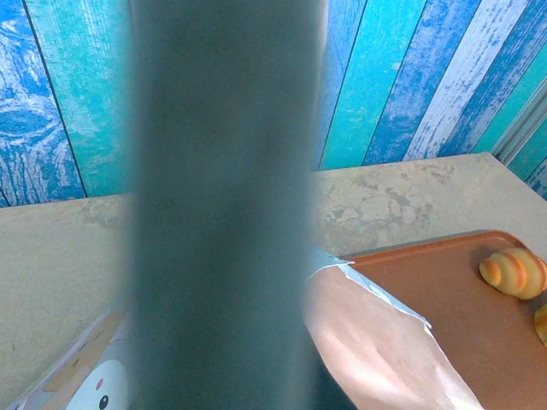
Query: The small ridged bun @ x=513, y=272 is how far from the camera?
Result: It's roughly 0.438 m from the lens.
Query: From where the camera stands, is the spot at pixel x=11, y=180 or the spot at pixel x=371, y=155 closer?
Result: the spot at pixel x=11, y=180
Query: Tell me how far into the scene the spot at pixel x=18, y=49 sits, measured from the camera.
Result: Looks like 0.339 m.
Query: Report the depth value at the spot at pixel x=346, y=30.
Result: That's 0.443 m.
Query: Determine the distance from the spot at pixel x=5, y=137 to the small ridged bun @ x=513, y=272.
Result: About 0.661 m, straight-line.
